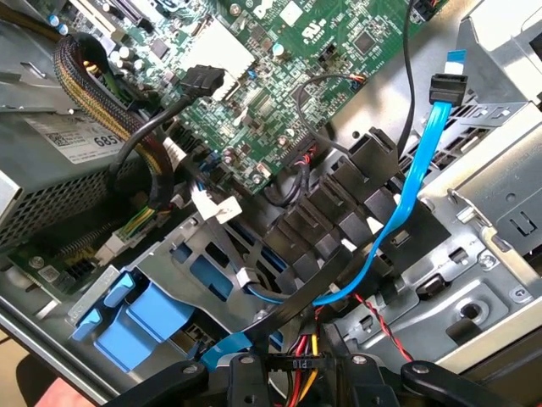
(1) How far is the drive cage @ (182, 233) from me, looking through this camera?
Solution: around 0.213 metres
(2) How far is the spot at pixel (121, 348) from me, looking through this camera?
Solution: around 0.180 metres
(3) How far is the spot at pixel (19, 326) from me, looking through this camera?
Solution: around 0.171 metres
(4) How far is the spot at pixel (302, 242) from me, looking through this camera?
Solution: around 0.214 metres
